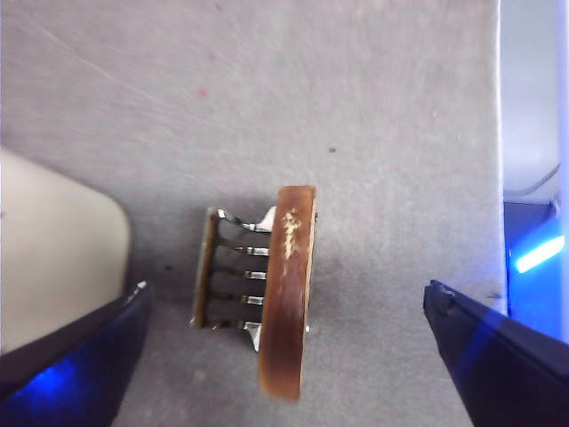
Quick one: fingertip distance to the bread located at (289,294)?
My estimate: 3.9 centimetres.
